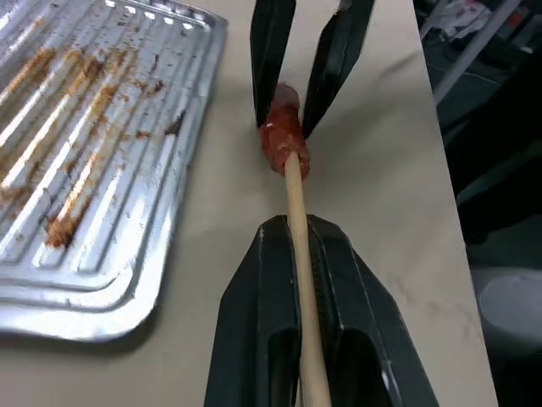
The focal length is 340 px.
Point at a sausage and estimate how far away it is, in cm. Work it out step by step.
Pixel: (281, 133)
Edge pixels: (260, 136), (301, 129)
Size in the image = √((301 − 260)² + (136 − 129)²) = 42 px
Physical size ≈ 1.9 cm
Depth = focal length × physical size / size in the image = 340 × 1.9 / 42 = 15.4 cm
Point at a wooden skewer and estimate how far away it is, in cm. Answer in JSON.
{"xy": [315, 387], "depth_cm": 6.3}
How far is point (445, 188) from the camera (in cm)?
18.2
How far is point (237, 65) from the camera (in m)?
0.21
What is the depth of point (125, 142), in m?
0.15
